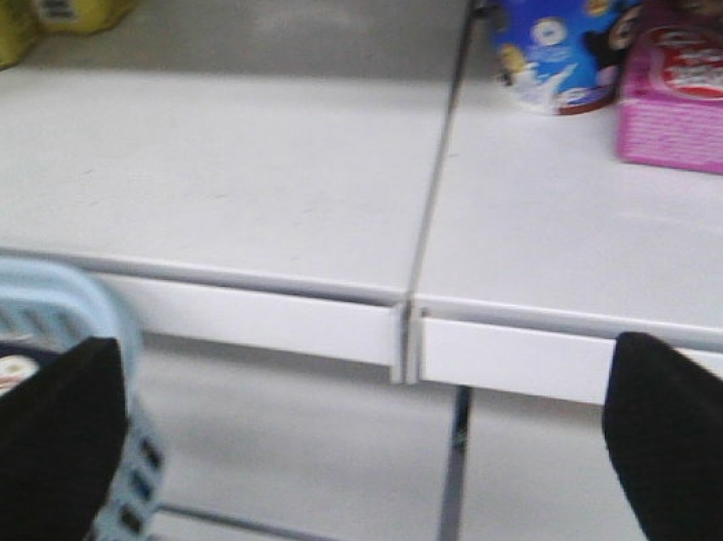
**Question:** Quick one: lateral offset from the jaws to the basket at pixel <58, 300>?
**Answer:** left 13.5 centimetres

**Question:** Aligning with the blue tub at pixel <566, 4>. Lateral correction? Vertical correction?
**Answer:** right 9.4 centimetres, then up 5.0 centimetres

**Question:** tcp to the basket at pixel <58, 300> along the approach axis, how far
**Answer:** about 16.9 centimetres

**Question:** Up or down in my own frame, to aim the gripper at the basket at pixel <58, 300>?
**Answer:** down

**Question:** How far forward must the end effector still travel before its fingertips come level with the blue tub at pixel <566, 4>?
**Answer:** about 22.6 centimetres

